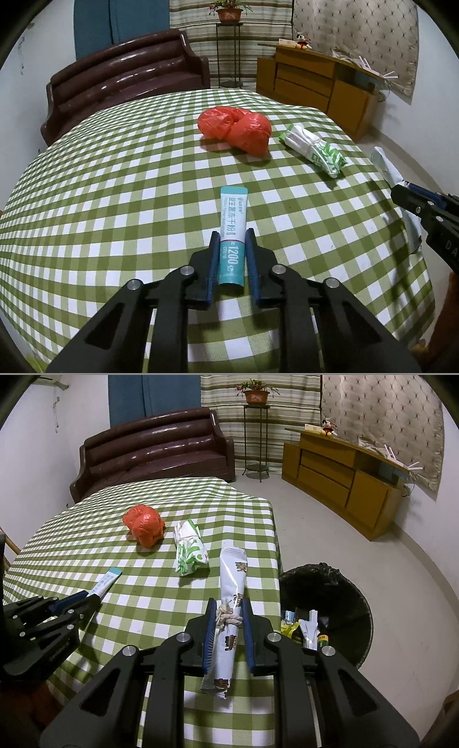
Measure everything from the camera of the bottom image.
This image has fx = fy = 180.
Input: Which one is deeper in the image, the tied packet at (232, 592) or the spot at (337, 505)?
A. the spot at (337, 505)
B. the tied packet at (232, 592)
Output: A
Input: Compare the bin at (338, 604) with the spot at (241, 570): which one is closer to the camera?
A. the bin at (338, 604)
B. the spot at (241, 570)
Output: B
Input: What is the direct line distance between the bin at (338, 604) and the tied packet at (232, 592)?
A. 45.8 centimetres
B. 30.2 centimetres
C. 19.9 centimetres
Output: B
